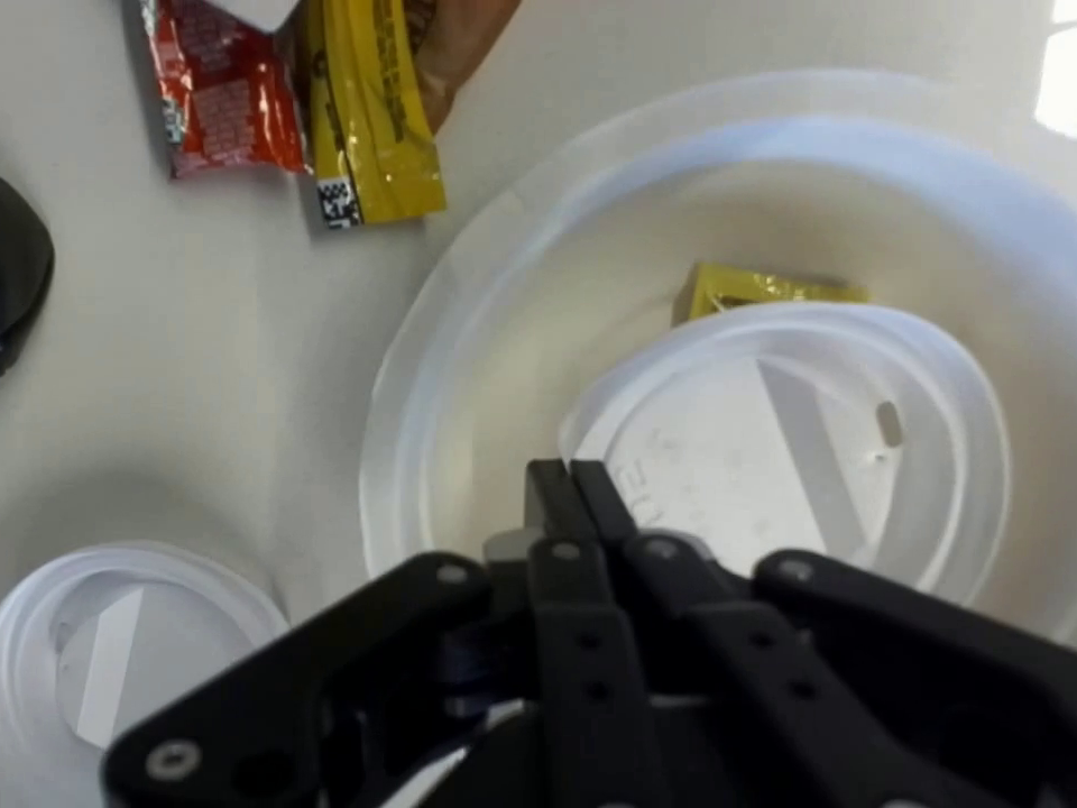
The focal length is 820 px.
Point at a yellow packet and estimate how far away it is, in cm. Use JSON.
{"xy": [761, 287], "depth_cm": 18.7}
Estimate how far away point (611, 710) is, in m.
0.085
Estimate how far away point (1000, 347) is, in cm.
18.2
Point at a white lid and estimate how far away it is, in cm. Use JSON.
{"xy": [710, 459], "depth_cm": 19.9}
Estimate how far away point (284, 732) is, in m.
0.089
